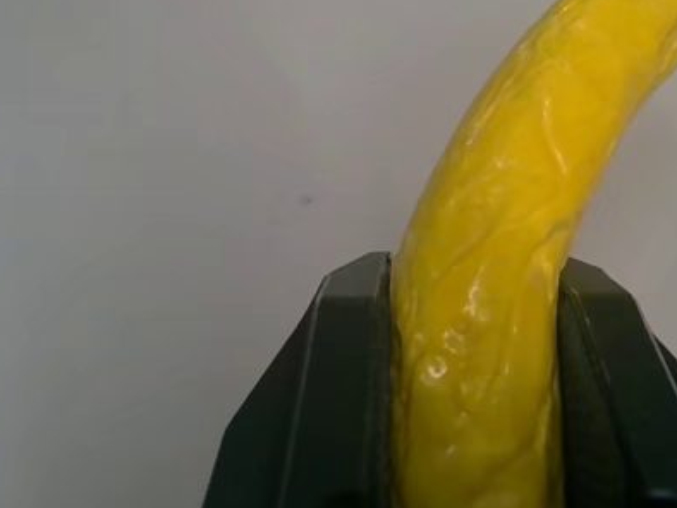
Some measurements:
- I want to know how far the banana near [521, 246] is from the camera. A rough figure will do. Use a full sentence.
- From the look of it, the banana near [521, 246] is 69mm from the camera.
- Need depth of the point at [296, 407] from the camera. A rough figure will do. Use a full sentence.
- The point at [296, 407] lies at roughly 60mm from the camera.
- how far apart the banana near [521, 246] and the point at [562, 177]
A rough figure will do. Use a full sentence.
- Taking depth into account, the banana near [521, 246] and the point at [562, 177] are 10mm apart.
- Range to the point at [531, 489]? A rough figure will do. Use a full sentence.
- The point at [531, 489] appears at a camera distance of 64mm.
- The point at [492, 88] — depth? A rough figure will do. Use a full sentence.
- The distance between the lens and the point at [492, 88] is 82mm.
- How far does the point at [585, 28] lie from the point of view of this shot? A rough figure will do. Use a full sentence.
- The camera is separated from the point at [585, 28] by 79mm.
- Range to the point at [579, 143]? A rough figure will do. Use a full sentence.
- From the viewpoint of this photo, the point at [579, 143] is 74mm away.
